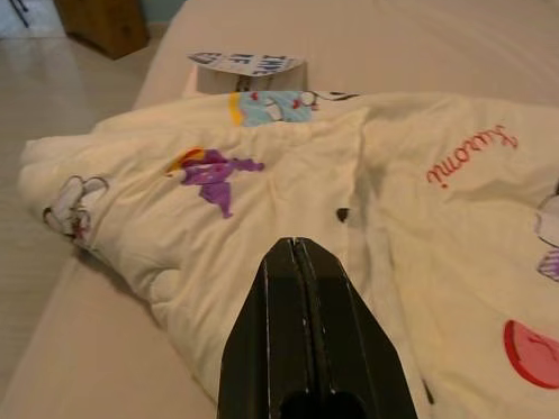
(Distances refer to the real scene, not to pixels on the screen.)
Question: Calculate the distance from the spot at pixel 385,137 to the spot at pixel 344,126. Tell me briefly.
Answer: Approximately 9.9 centimetres.

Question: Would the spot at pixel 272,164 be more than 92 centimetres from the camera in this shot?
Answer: No

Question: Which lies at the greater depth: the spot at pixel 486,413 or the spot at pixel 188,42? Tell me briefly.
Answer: My answer is the spot at pixel 188,42.

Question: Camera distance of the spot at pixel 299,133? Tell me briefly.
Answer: Somewhere near 55.8 centimetres.

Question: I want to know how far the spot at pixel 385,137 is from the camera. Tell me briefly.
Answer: Approximately 61.4 centimetres.

